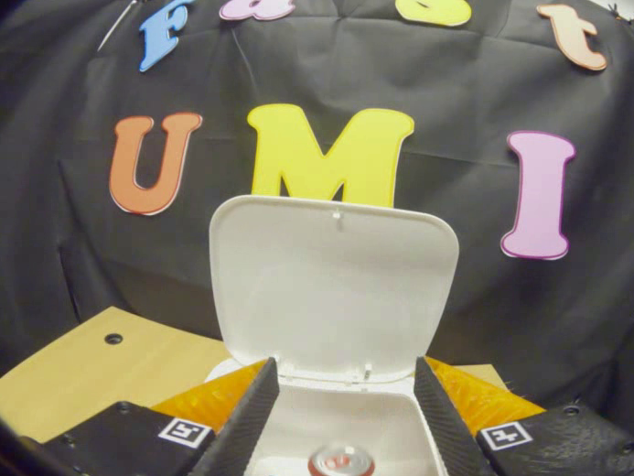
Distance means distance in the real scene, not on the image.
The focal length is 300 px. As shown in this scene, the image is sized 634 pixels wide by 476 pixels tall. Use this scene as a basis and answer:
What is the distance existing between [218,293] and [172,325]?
25.43 inches

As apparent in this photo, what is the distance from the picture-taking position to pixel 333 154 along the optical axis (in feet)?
1.85

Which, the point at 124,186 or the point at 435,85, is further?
the point at 124,186

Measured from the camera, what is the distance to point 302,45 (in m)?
0.54

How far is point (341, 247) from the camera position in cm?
21.9

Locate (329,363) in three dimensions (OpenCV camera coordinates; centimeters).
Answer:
(0.9, 14.0, 26.5)

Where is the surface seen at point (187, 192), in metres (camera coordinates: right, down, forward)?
(-0.313, -0.120, 0.646)

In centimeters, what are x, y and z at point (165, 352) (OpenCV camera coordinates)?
(-39.6, 32.5, 62.0)

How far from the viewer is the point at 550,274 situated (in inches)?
19.45

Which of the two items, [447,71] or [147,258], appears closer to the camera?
[447,71]

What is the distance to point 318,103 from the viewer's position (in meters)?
0.55

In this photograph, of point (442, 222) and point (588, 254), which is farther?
point (588, 254)

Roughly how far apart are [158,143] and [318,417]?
0.74 metres

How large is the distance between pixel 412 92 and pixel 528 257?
46.2cm

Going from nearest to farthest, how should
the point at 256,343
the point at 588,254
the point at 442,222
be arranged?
the point at 442,222 → the point at 256,343 → the point at 588,254

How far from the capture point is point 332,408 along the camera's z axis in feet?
0.83

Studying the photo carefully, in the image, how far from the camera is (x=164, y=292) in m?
0.71

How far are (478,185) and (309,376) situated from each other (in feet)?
1.61

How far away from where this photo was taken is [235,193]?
625mm

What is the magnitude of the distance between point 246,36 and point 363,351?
0.79m

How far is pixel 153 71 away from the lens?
2.007 ft

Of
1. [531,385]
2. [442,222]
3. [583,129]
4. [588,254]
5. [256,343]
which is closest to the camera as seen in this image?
[442,222]

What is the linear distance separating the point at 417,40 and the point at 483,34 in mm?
169
